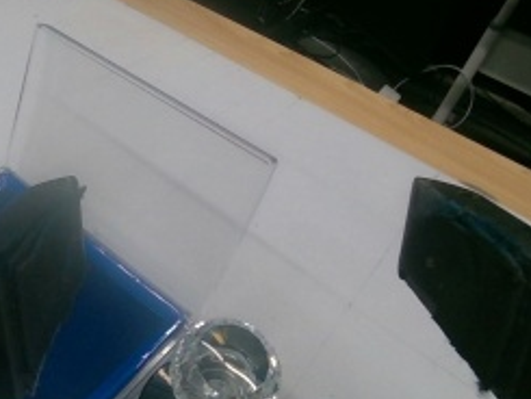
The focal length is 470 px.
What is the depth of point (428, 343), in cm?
23.9
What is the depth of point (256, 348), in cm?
14.6
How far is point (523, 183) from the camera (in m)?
0.378
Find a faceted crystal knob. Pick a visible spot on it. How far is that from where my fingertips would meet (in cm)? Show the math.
Where the fingertips would meet: pixel (242, 220), depth ≈ 11.2 cm
Faceted crystal knob: pixel (224, 361), depth ≈ 14.2 cm
Ahead = object depth - fingertip depth = 14.2 - 11.2 = 3.0 cm
Right of the fingertips ≈ -0.3 cm
Down from the fingertips ≈ 4.4 cm
Straight-line distance = √(ahead² + right² + down²) = √(3.0² + (-0.3)² + 4.4²) = 5.3 cm
